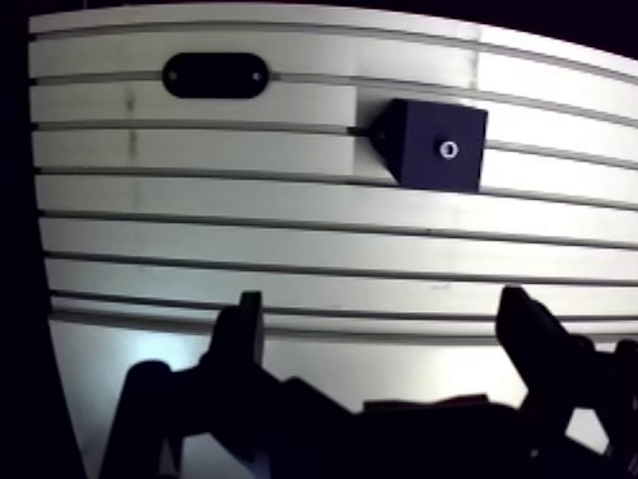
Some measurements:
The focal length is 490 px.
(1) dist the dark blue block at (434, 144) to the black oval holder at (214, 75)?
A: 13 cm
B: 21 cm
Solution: B
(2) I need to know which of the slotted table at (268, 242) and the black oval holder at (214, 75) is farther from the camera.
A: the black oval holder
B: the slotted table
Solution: B
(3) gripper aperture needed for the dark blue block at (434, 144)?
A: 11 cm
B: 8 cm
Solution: B
